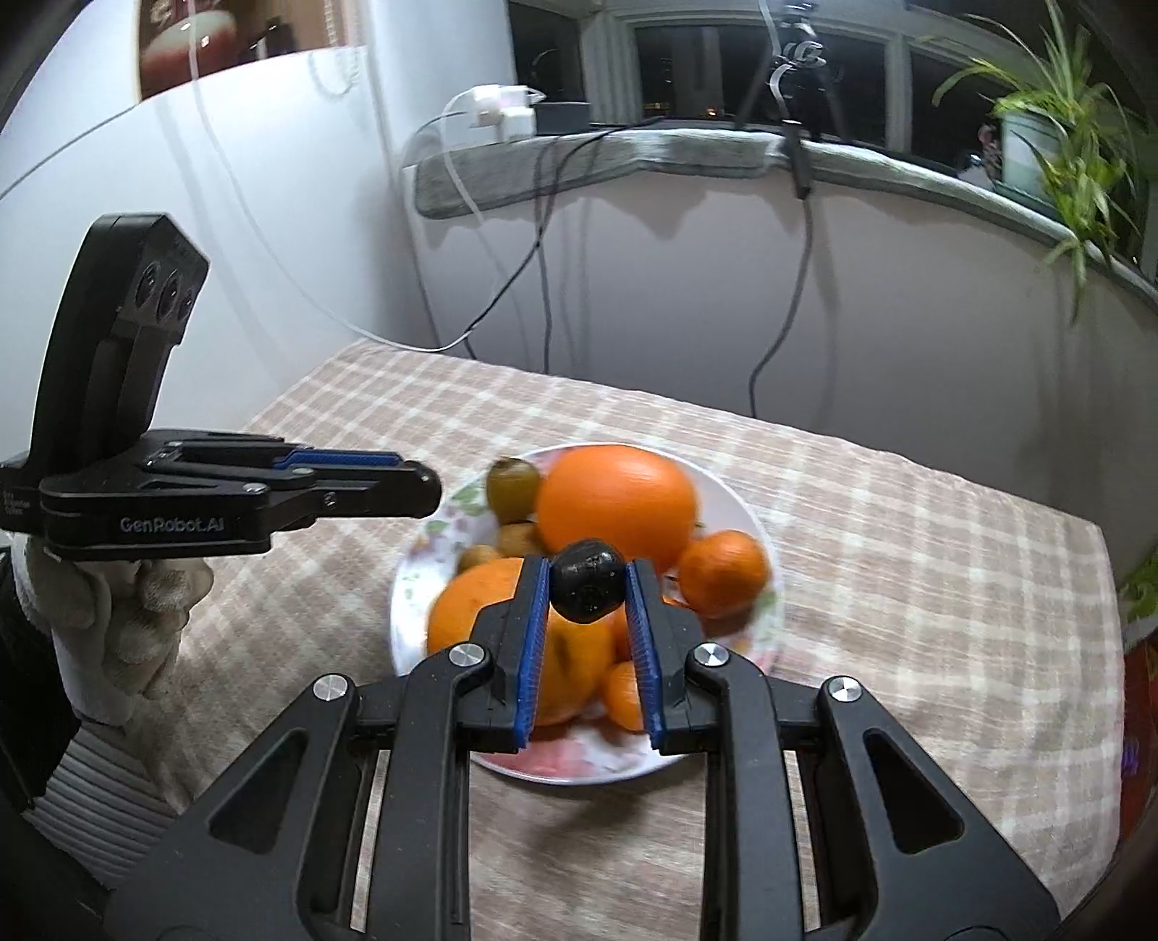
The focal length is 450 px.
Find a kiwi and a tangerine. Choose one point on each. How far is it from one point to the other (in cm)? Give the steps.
Kiwi: pixel (512, 478), depth ≈ 21.7 cm
Tangerine: pixel (629, 498), depth ≈ 18.3 cm
Difference in the image plane ≈ 5.4 cm
Depth difference = 21.7 - 18.3 = 3.4 cm
Distance = √(difference in the image plane² + depth difference²) = √(5.4² + 3.4²) = 6.4 cm
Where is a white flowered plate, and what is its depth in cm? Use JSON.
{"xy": [585, 749], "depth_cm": 14.2}
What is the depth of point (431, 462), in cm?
31.0
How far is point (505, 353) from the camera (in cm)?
59.8
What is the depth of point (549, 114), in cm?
37.6
